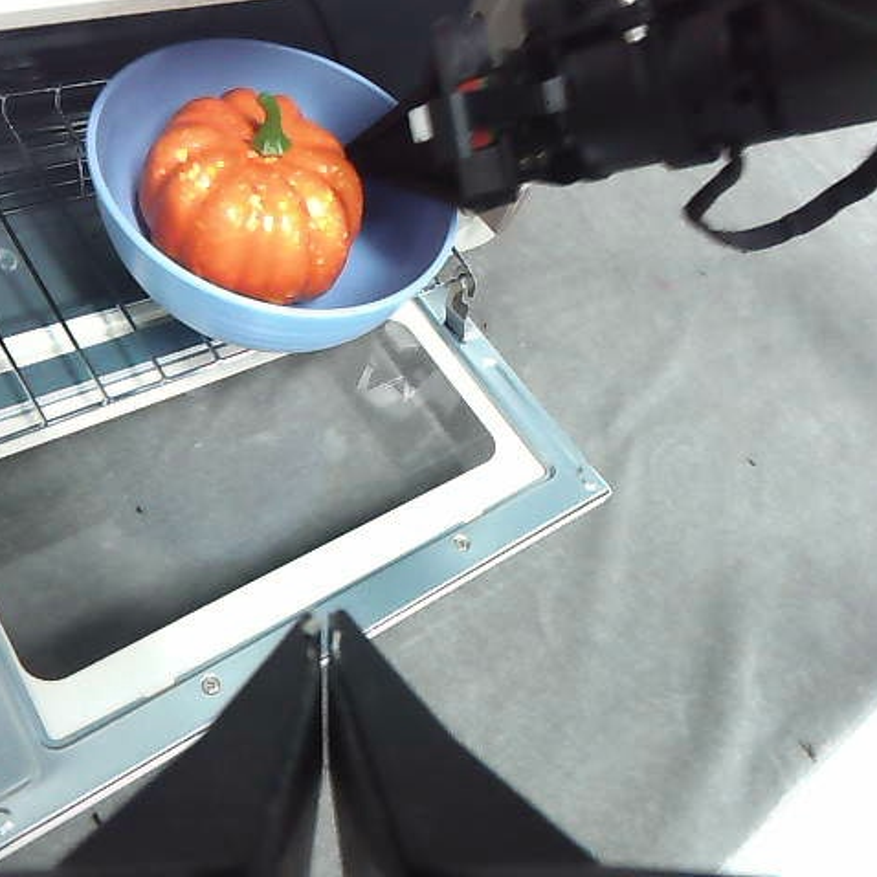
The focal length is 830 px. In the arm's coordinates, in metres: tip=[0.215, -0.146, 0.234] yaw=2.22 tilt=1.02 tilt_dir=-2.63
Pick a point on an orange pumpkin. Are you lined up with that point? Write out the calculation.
Orange pumpkin: at (252, 197)
Going straight down, the gripper lands at: (197, 869)
Gap right in the picture ≈ -0.012 m, after correcting for the viewing angle (in raw pixels, the point is right of the landing spot)
Gap up in the picture ≈ 0.191 m
Picture right, in the arm's axes = (cos(yaw), sin(yaw)) = (cos(2.22), sin(2.22)) = (-0.605, 0.797)
Picture up, in the arm's axes = (-sin(yaw), cos(yaw)) = (-0.797, -0.605)
Move = gap right * picture right + gap up * picture up = -0.012 * (-0.605, 0.797) + 0.191 * (-0.797, -0.605) = (-0.145, -0.125) m
Goal = tip + move = (0.215, -0.146) + (-0.145, -0.125) = (0.070, -0.271) m
Distance to move = sqrt((-0.145)^2 + (-0.125)^2) = 0.191 m
Lined up (within 0.02 m)? 0.191 >= 0.02, so no
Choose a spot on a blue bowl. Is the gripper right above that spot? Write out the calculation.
Blue bowl: at (408, 233)
Going straight down, the gripper lands at: (197, 869)
Gap right in the picture ≈ 0.055 m
Gap up in the picture ≈ 0.217 m
Picture right, in the arm's axes = (cos(yaw), sin(yaw)) = (cos(2.22), sin(2.22)) = (-0.605, 0.797)
Picture up, in the arm's axes = (-sin(yaw), cos(yaw)) = (-0.797, -0.605)
Move = gap right * picture right + gap up * picture up = 0.055 * (-0.605, 0.797) + 0.217 * (-0.797, -0.605) = (-0.206, -0.087) m
Goal = tip + move = (0.215, -0.146) + (-0.206, -0.087) = (0.009, -0.233) m
Distance to move = sqrt((-0.206)^2 + (-0.087)^2) = 0.224 m
Lined up (within 0.02 m)? 0.224 >= 0.02, so no
